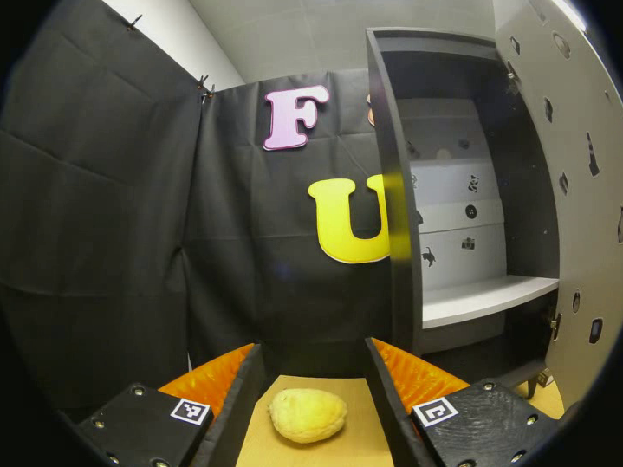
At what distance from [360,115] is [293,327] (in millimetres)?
972

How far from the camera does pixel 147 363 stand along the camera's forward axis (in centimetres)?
77.4

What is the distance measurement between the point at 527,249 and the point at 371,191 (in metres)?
0.572

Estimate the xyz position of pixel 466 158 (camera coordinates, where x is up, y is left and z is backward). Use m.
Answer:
(0.237, -0.448, -0.676)

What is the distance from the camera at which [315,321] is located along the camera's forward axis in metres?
0.905

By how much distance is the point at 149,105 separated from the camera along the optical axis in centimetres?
93.1

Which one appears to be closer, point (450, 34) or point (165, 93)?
point (450, 34)

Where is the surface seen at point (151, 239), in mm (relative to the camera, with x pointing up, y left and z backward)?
(-39, 615, -935)

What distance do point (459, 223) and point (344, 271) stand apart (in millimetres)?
414

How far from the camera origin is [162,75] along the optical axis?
0.978 m

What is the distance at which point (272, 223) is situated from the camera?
1.004 metres

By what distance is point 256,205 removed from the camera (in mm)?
1036

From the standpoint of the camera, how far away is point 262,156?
1.081 meters

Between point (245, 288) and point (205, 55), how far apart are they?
2.461m

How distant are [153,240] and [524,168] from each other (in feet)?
4.054

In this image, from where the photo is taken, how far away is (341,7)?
1.609m

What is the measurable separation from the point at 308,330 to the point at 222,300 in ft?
1.166

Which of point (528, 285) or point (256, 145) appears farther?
point (256, 145)

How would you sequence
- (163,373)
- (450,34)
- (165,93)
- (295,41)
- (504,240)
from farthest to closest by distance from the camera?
(295,41)
(165,93)
(163,373)
(504,240)
(450,34)

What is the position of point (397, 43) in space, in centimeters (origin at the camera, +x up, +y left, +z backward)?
(47.9, -19.5, -45.7)

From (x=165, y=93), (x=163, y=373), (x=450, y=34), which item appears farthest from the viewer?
(x=165, y=93)

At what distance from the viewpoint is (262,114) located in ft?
3.714

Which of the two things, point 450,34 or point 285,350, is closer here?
point 450,34
